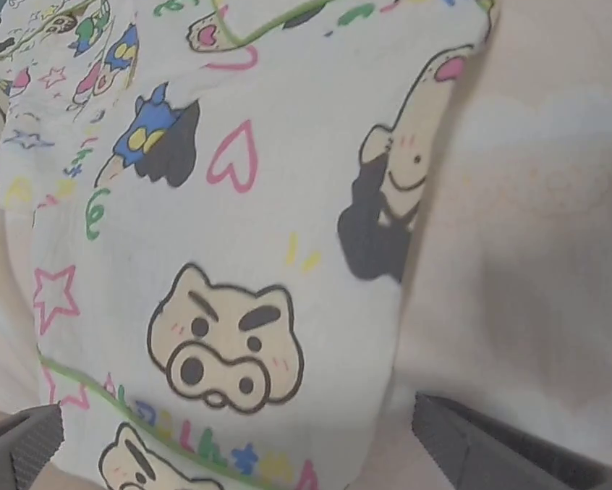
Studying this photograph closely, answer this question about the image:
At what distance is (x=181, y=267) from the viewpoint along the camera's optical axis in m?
0.12

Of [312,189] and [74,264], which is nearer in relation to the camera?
[312,189]

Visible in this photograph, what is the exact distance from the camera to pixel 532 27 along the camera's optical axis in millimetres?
98

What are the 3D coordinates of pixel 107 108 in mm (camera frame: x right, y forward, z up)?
(-99, 164, 69)

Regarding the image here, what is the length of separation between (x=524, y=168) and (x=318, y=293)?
63 millimetres

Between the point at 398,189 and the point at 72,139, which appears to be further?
the point at 72,139

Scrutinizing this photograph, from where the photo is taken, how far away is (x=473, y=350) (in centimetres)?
8.7

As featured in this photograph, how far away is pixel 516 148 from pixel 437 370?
59mm

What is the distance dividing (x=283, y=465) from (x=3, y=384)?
0.662 ft

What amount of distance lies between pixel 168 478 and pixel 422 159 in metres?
0.12

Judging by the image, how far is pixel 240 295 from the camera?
0.363ft

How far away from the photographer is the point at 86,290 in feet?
0.42

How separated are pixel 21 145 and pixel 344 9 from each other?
0.17 metres

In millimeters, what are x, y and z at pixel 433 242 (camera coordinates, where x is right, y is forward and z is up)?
(32, 94, 0)

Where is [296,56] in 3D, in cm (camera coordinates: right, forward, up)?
(-0.1, 11.4, 6.1)

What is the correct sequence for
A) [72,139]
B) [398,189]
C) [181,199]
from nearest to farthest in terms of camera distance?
[398,189], [181,199], [72,139]

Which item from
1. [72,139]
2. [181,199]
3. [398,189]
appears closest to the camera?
[398,189]

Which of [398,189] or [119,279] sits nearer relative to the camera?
[398,189]

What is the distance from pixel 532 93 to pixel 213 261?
4.17 inches

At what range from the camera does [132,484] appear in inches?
4.30

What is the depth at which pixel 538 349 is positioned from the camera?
8.1 cm

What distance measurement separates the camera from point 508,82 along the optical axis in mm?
97

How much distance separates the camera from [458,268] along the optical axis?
0.09 m
